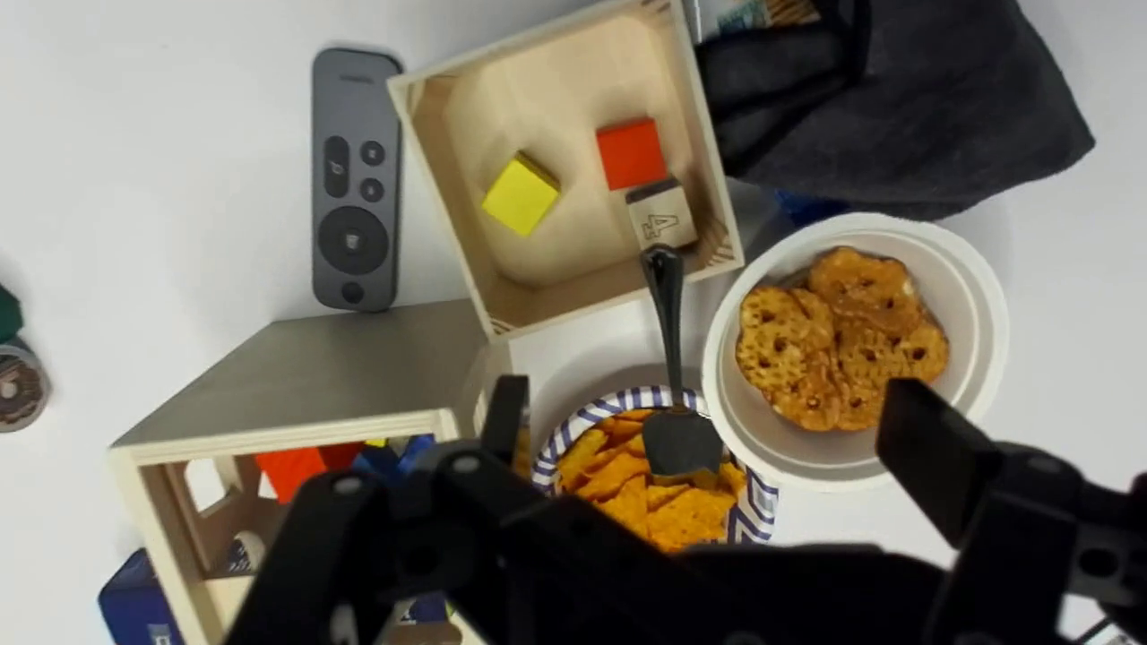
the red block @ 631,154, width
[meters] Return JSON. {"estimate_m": 0.030}
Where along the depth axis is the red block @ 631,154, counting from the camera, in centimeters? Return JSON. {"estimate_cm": 32.6}
